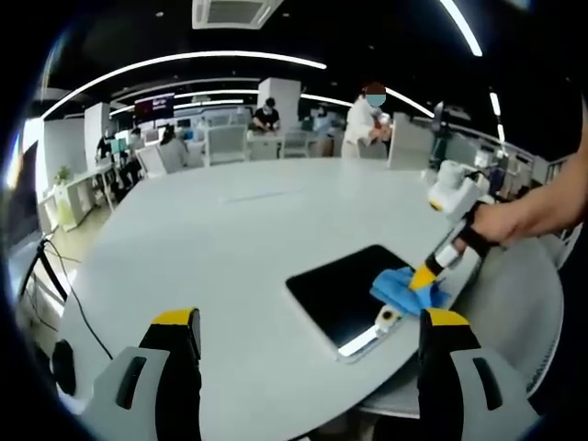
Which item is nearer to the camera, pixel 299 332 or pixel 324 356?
pixel 324 356

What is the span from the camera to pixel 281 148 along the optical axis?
10.033 ft

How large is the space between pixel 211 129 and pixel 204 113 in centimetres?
298.6

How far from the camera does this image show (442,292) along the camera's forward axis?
23.0cm

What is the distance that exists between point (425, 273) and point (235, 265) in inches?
12.47

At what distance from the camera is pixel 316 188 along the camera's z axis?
732 millimetres

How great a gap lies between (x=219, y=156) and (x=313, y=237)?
1.868 m

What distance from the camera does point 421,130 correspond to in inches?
47.78

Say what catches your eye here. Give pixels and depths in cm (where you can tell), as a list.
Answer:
- mirror (344,290)
- blue cloth (404,288): 26.4 cm
- white table (212,238): 39.9 cm

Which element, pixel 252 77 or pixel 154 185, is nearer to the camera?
pixel 154 185

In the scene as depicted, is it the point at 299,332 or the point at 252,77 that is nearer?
the point at 299,332

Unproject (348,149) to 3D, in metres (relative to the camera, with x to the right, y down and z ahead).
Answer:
(0.426, -0.716, 1.747)

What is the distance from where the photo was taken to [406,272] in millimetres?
298

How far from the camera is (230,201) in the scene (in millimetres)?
584

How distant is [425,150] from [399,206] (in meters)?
1.141

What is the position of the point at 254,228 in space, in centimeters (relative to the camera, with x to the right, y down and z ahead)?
(-11.5, 1.0, 44.8)

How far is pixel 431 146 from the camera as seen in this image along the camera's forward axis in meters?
1.366

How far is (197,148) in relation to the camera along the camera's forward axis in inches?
88.87
